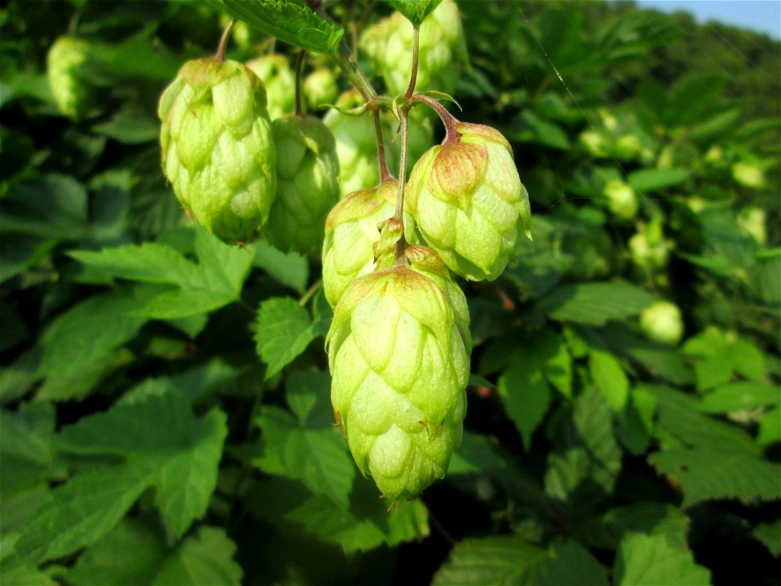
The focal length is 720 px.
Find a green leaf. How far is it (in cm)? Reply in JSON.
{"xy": [177, 273], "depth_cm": 19.1}
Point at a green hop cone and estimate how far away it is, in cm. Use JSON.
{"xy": [402, 371], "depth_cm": 11.5}
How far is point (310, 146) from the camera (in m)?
0.153
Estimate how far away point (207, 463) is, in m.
0.185
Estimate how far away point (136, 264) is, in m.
0.192
